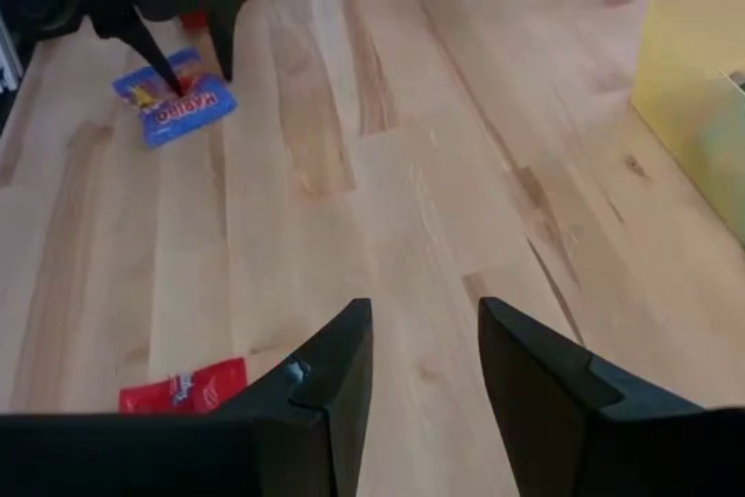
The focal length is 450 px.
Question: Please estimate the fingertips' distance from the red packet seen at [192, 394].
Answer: About 16.8 centimeters from the red packet seen at [192, 394].

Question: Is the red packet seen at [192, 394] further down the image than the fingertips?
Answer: Yes.

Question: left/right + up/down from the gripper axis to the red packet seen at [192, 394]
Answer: To center the red packet seen at [192, 394] on the tool axis, the gripper moves 11.1 centimeters to the left and 9.1 centimeters down.

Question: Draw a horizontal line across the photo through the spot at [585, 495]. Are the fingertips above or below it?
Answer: In the photo, the fingertips are above the spot at [585, 495].

